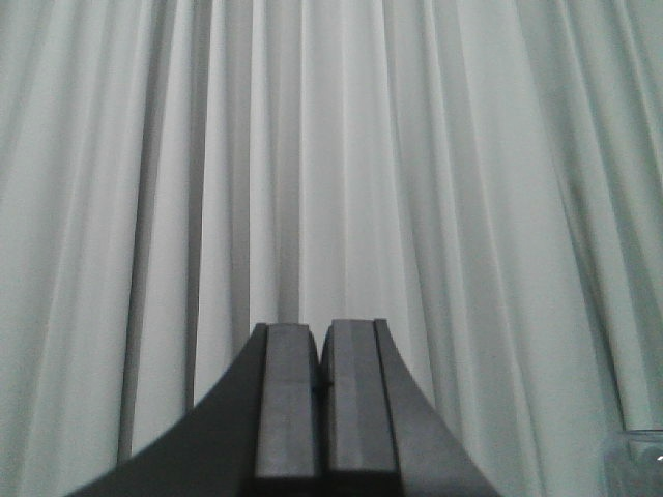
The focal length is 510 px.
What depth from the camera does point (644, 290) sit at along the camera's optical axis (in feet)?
2.88

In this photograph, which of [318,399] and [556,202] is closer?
[318,399]

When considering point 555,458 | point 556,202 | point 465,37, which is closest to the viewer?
point 555,458

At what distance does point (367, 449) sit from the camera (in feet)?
0.24

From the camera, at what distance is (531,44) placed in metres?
1.04

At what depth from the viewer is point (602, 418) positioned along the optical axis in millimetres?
778

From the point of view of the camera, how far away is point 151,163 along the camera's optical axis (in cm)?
95.5

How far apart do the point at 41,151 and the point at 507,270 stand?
2.849 ft

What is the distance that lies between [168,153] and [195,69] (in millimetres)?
212

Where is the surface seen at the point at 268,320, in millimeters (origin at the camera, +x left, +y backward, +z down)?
(83, -852, 151)

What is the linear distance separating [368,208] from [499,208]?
243mm

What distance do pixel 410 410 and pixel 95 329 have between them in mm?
835

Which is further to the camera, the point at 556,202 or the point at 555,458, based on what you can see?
the point at 556,202

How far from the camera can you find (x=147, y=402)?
788 mm

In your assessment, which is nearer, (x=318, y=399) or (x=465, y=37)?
(x=318, y=399)

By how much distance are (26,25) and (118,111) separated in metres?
0.32

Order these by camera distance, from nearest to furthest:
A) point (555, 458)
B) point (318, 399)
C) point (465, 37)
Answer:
point (318, 399) < point (555, 458) < point (465, 37)

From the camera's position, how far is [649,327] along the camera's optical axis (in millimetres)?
848

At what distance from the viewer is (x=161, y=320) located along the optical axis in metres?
0.82

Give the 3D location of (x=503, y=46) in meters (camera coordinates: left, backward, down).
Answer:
(-0.367, -1.020, -0.365)

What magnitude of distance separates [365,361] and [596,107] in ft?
3.50

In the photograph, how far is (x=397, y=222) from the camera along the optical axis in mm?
885

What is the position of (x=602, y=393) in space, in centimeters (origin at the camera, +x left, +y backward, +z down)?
(-43.7, -79.7, 25.3)
